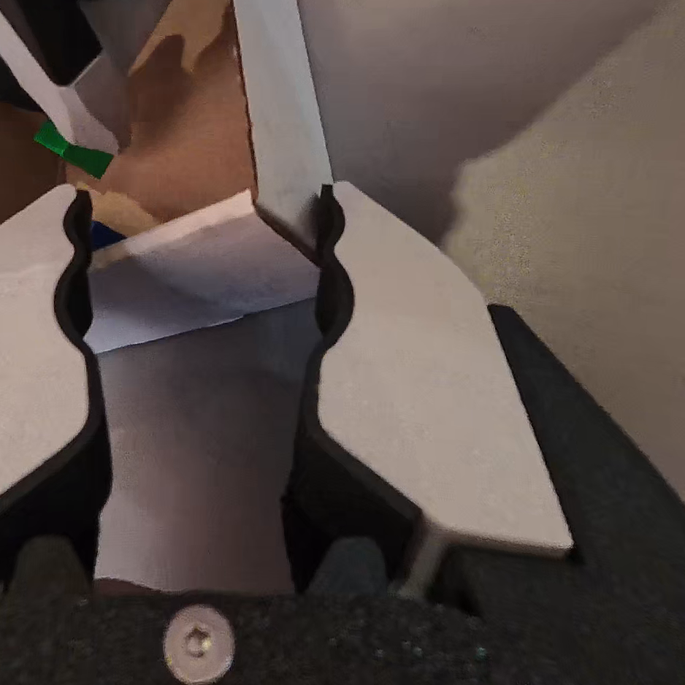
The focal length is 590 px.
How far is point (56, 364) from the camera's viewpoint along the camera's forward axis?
0.075 meters

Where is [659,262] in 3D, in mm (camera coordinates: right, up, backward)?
(59, 18, -131)

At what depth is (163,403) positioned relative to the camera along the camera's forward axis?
0.167 metres

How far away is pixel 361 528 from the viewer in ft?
0.250

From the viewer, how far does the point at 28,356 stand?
7.5 centimetres

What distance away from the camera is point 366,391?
0.082 metres

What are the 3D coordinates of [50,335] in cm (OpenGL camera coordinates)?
(-4.2, 0.1, -7.8)

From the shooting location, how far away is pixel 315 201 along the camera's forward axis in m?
0.138

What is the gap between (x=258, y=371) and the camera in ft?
0.519

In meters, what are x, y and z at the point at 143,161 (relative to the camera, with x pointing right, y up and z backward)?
(-0.069, 0.062, -0.185)

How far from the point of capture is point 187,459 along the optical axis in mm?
161

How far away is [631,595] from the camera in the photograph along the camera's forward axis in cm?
6.9
